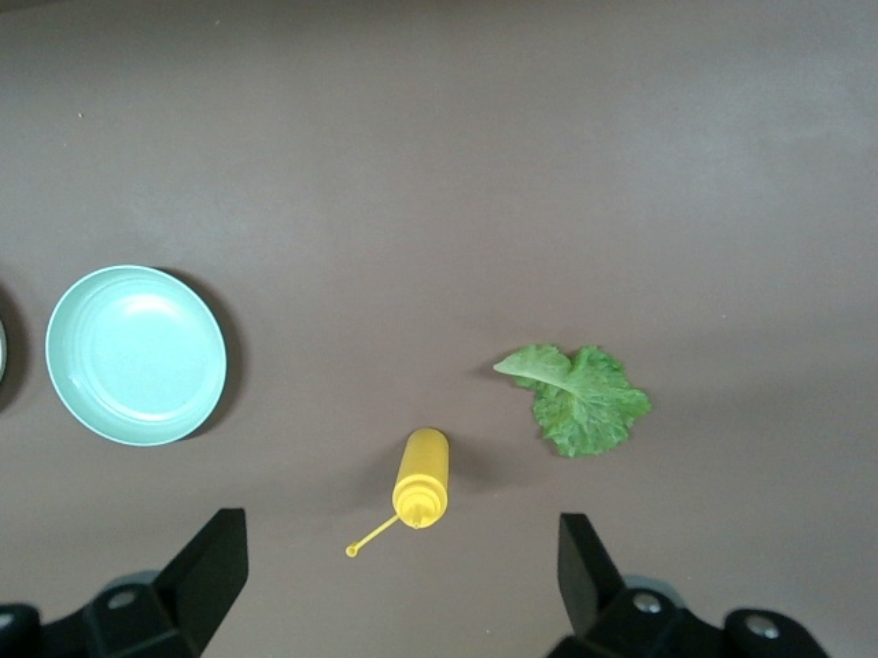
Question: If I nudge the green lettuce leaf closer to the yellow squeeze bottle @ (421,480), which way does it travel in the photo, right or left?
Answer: Left

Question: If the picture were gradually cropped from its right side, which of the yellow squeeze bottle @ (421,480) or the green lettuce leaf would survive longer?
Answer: The yellow squeeze bottle

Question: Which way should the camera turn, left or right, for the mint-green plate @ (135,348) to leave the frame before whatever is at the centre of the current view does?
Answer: Right

